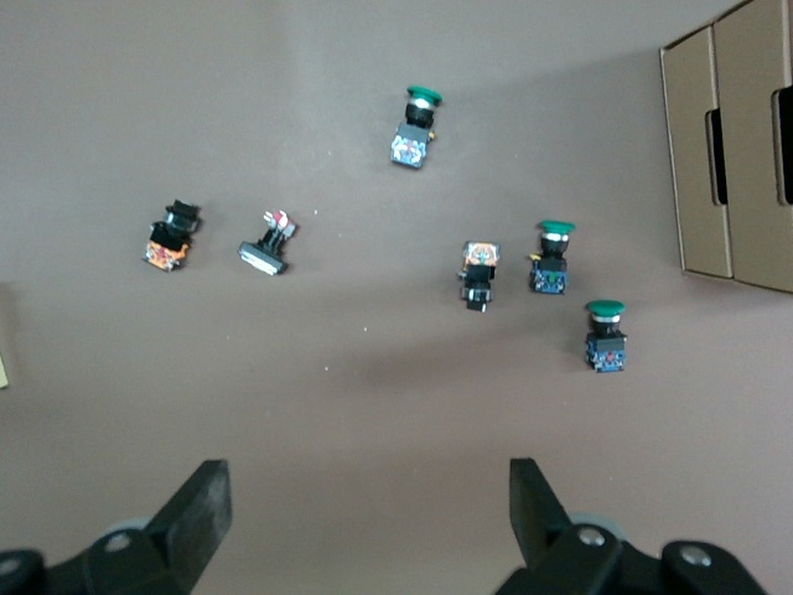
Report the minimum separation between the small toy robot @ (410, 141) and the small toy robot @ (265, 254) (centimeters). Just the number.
12.9
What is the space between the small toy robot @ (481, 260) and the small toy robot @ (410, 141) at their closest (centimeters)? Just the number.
9.4
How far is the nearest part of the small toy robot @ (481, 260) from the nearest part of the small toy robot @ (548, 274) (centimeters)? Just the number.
3.4
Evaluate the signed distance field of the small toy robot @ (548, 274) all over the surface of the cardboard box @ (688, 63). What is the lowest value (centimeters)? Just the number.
11.8
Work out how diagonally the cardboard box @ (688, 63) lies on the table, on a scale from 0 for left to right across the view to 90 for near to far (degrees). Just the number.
78
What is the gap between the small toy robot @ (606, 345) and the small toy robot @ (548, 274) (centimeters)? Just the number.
3.5
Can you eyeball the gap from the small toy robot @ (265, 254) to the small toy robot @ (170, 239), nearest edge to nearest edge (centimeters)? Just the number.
5.4
